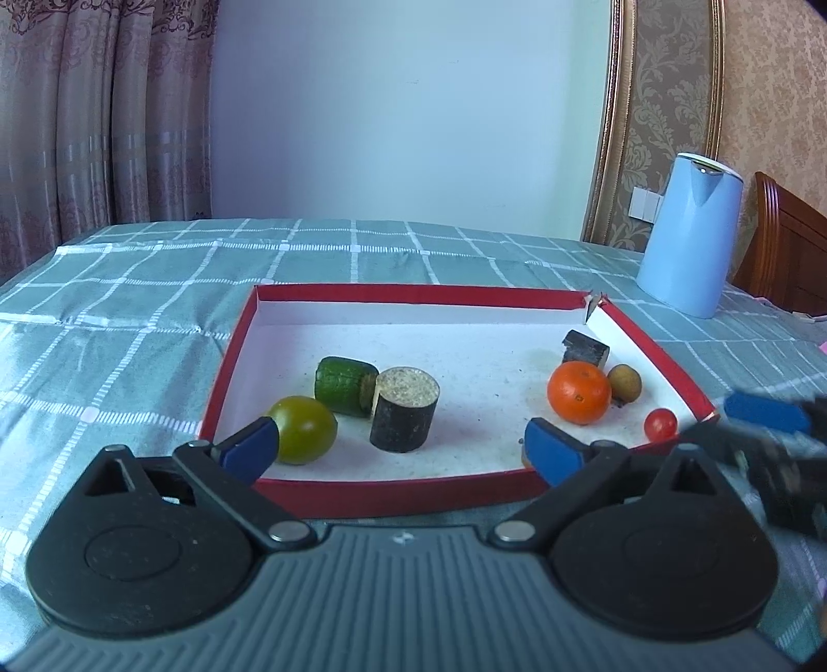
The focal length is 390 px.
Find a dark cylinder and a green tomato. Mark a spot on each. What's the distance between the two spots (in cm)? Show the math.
Dark cylinder: at (406, 397), depth ≈ 19.0 cm
Green tomato: at (305, 423), depth ≈ 17.5 cm
Offset across the image ≈ 4.9 cm
Depth offset = 19.0 - 17.5 = 1.5 cm
Straight-line distance = sqrt(offset across the image^2 + depth offset^2) = sqrt(4.9^2 + 1.5^2) = 5.1 cm
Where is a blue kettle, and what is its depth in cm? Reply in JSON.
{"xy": [687, 255], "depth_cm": 43.7}
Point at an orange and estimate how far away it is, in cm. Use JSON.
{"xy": [578, 391], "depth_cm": 22.4}
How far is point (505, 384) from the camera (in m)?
0.266
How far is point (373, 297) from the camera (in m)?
0.313
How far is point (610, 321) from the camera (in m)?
0.332
